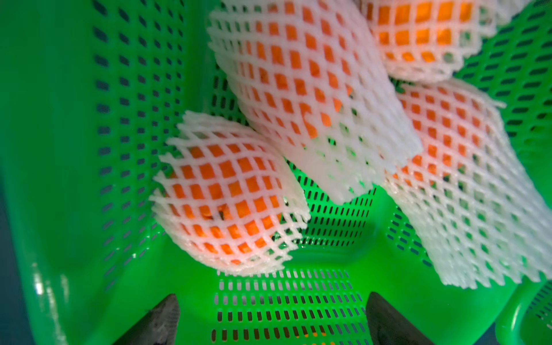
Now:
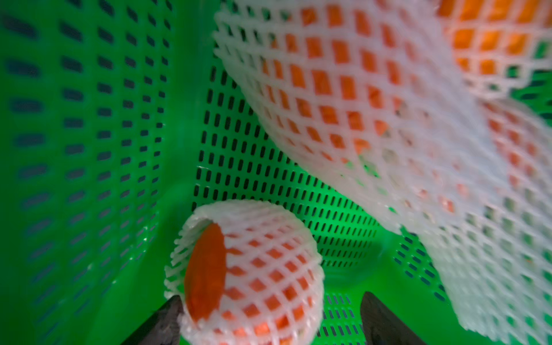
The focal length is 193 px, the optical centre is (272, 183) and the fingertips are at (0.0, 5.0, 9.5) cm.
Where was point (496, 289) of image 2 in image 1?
[461, 243]
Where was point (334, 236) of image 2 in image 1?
[330, 217]
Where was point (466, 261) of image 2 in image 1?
[436, 222]
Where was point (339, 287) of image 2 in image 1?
[338, 264]
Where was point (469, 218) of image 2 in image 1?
[432, 183]
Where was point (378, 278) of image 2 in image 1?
[373, 253]
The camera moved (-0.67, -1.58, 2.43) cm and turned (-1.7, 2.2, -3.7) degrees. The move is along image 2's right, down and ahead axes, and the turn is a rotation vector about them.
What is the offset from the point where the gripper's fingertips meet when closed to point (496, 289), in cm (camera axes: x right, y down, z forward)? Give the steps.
Same point in image 1: (461, 243)
Lens distortion: small
Corrected for the turn = (461, 243) rotated by (1.7, -2.2, 3.7) degrees = (442, 246)
Shift in x = 442 - 496 = -54 px
Pixels from centre = 442 - 272 = 170 px
Depth = (focal length * move right - pixels from centre * move ahead) / shift = (193 * (-0.67) - 170 * 2.43) / (-54) = (-129.31 - 413.1) / (-54) = -542.41 / (-54) = 10.0 cm
Right of the camera: about 11.7 cm
Down from the camera: about 5.1 cm
From the fingertips = (right, down, depth) - fingertips = (11.7, 5.1, 10.0) - (0.0, 5.0, 9.5) = (11.7, 0.1, 0.5) cm
Between the fingers? no
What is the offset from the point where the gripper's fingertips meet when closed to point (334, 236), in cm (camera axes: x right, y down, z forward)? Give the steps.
Same point in image 1: (330, 217)
Lens distortion: small
Corrected for the turn = (330, 217) rotated by (1.7, -2.2, 3.7) degrees = (320, 214)
Shift in y = 214 - 236 = -22 px
Pixels from centre = 214 - 183 = 31 px
Depth = (focal length * move down - pixels from centre * move ahead) / shift = (193 * (-1.58) - 31 * 2.43) / (-22) = (-304.94 - 75.33) / (-22) = -380.27 / (-22) = 17.3 cm
Right of the camera: about 5.5 cm
Down from the camera: about 4.4 cm
From the fingertips = (right, down, depth) - fingertips = (5.5, 4.4, 17.3) - (0.0, 5.0, 9.5) = (5.5, -0.6, 7.8) cm
Between the fingers? no
